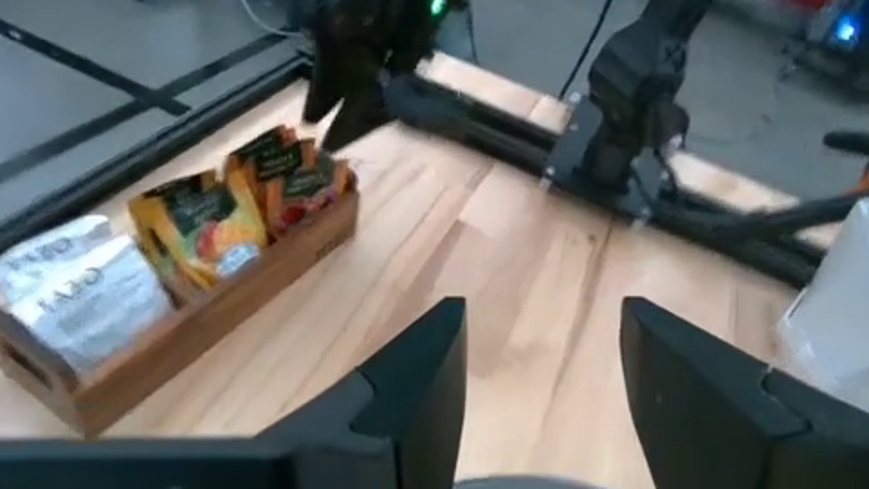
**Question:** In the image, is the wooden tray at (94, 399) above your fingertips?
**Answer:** No.

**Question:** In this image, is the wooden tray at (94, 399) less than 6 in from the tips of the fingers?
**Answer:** No.

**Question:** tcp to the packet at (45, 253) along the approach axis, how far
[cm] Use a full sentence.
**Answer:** Along the gripper's pointing direction, the packet at (45, 253) lies ahead of the fingertips by 21.0 cm.

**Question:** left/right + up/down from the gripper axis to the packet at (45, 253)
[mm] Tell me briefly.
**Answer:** The gripper should go 269 mm left and 74 mm down.

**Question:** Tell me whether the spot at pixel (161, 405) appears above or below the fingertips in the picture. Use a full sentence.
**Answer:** The spot at pixel (161, 405) appears below the fingertips in the picture.

